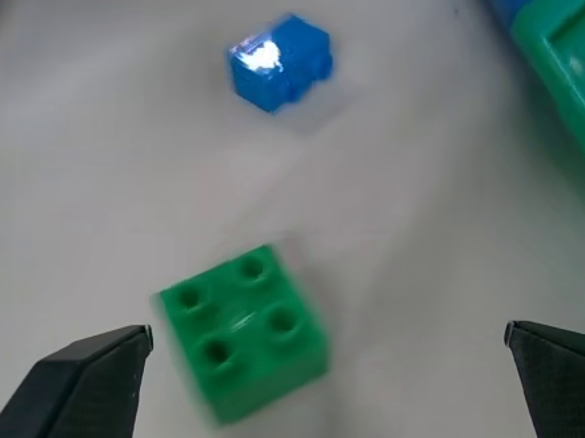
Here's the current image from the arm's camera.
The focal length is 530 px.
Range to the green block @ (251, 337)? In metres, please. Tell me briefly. Measured from the camera, the green block @ (251, 337) is 0.133 m away.
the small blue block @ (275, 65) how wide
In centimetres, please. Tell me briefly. The real-world width of the small blue block @ (275, 65) is close to 2.7 cm.
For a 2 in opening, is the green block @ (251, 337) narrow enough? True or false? True.
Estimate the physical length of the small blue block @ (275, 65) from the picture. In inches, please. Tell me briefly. Physically, the small blue block @ (275, 65) is about 1.6 in in length.
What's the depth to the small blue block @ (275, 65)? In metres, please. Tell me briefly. The z-distance from the camera to the small blue block @ (275, 65) is 0.189 m.
